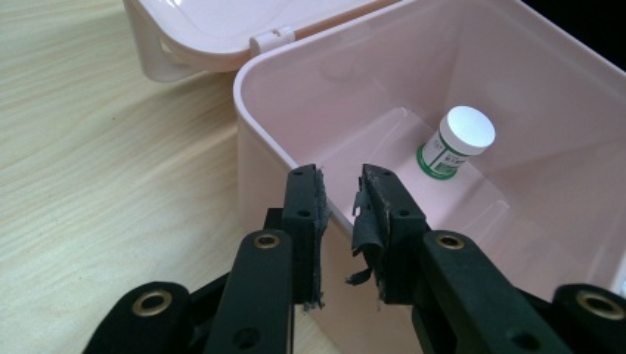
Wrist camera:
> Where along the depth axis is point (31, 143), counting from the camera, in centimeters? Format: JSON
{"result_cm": 22.6}
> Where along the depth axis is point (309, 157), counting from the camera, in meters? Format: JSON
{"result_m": 0.263}
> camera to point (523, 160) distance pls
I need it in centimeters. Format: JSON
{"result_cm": 26.3}
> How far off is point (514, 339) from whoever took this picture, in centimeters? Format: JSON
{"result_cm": 4.7}
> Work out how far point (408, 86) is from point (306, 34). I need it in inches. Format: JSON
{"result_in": 6.2}
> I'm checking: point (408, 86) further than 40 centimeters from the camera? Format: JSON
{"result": false}
